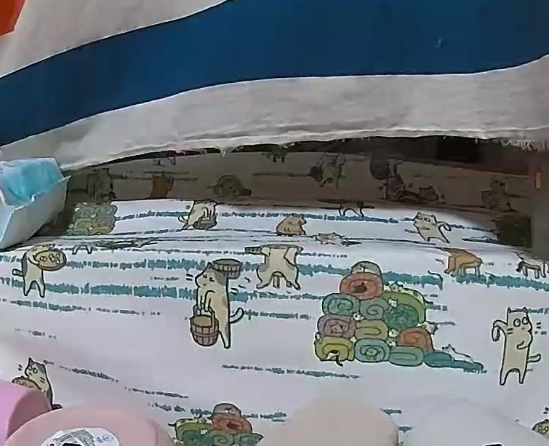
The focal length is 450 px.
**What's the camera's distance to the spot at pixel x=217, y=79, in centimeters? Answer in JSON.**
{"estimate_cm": 30.9}

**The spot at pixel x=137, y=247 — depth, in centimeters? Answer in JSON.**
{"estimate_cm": 28.3}

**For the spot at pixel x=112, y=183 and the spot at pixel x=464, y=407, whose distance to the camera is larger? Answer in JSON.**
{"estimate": "spot at pixel x=112, y=183"}

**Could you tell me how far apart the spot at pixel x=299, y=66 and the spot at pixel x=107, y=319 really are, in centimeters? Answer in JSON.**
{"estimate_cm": 21.1}

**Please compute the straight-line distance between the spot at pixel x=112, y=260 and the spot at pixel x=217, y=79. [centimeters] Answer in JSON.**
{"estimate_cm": 14.5}

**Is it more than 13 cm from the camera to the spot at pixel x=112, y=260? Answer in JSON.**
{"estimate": true}

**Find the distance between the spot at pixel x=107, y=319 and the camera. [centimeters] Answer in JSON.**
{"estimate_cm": 27.6}

